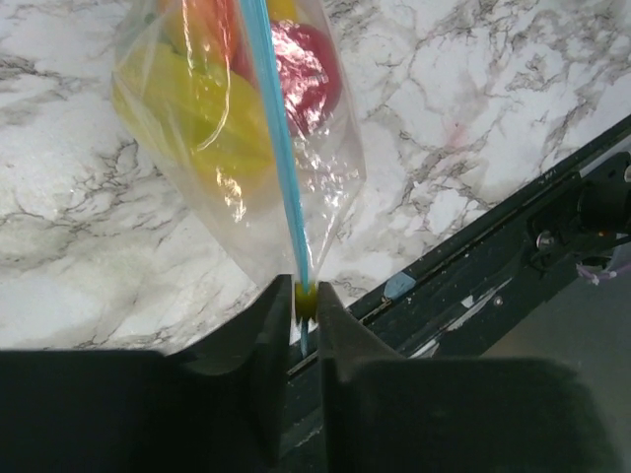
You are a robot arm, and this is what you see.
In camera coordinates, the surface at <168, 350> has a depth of 32.6 centimetres.
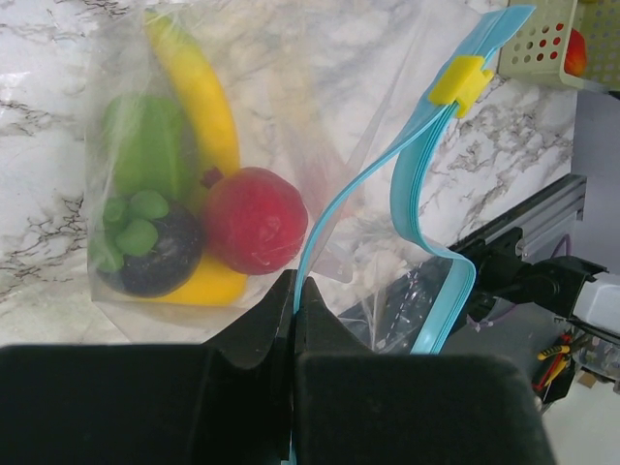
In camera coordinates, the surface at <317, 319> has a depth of 9.6 centimetres.
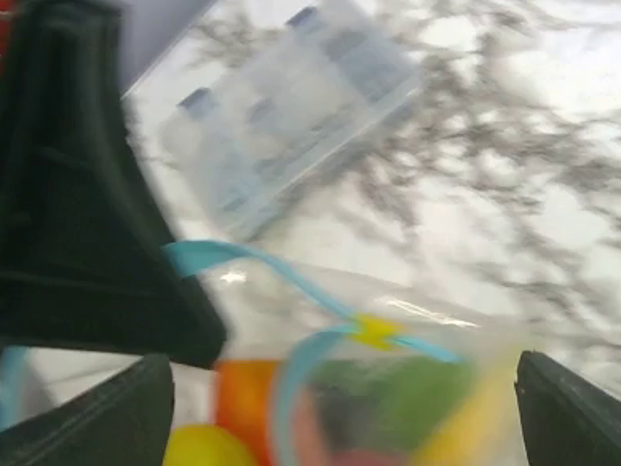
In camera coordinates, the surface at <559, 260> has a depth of 41.0 centimetres.
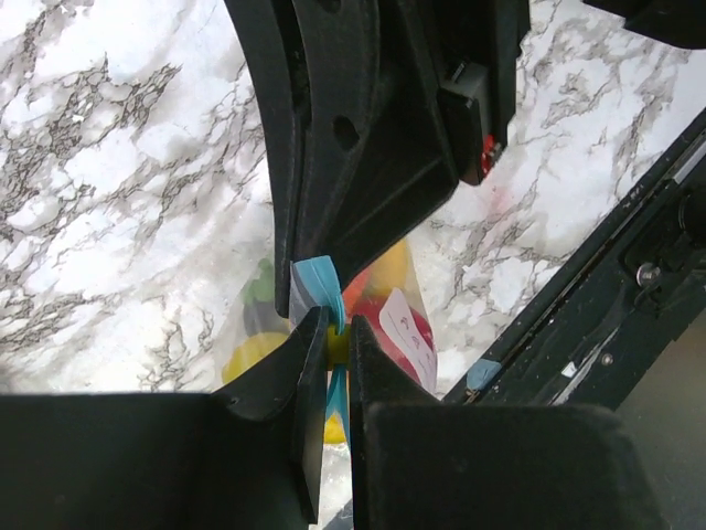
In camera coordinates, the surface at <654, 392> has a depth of 45.8 centimetres.
